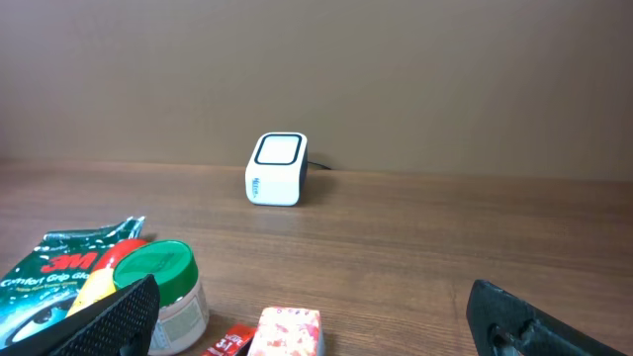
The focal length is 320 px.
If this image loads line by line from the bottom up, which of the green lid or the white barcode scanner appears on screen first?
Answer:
the green lid
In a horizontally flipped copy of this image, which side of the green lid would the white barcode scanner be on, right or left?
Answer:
left
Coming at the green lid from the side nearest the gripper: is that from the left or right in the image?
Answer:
right
